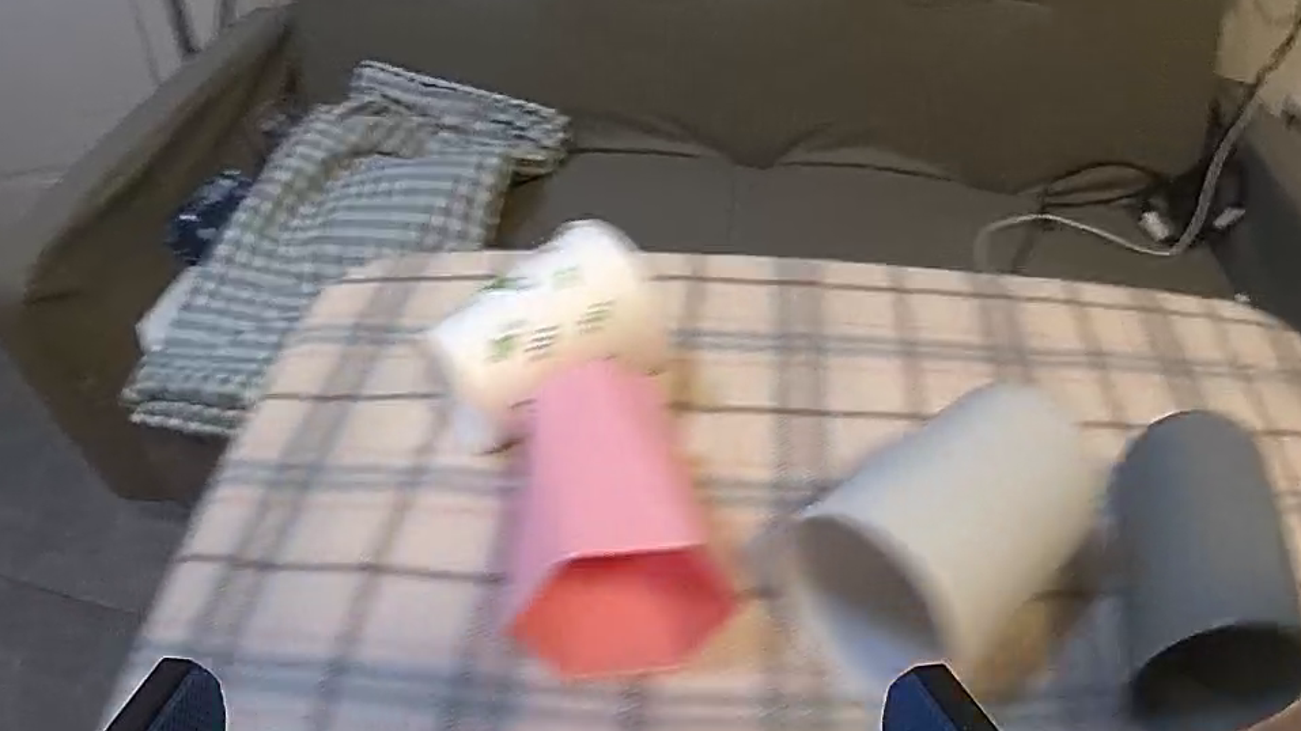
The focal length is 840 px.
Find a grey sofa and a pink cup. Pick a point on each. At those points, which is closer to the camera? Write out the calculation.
Grey sofa: pixel (760, 50), depth ≈ 85.2 cm
Pink cup: pixel (604, 540), depth ≈ 22.7 cm
Comparison: 22.7 < 85.2
Answer: pink cup
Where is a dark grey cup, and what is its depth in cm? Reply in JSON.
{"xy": [1202, 546], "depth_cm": 20.1}
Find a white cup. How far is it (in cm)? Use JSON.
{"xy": [944, 546], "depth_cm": 20.8}
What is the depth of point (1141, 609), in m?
0.213
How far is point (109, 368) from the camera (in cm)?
75.9
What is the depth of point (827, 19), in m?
0.812
